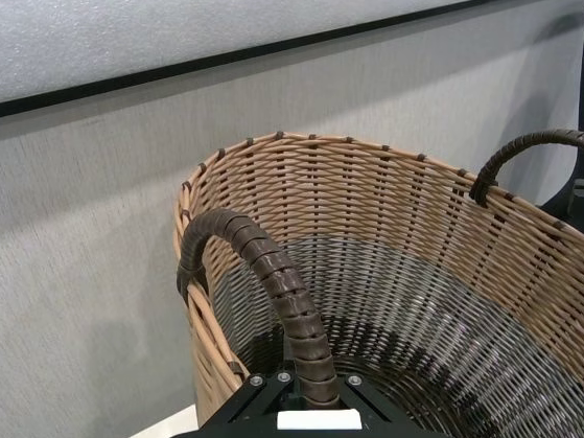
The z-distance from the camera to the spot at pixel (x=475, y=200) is 37.9 cm.
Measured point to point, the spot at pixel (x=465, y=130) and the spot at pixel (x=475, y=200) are 61.3 cm apart.
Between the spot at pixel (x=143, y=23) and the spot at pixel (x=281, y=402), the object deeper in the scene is the spot at pixel (x=143, y=23).
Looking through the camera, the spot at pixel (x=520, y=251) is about 36.5 cm away.
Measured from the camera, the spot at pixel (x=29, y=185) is 38.7 cm away.
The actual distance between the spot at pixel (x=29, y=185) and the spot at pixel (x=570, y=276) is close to 48.8 cm.
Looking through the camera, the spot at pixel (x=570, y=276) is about 33.4 cm away.
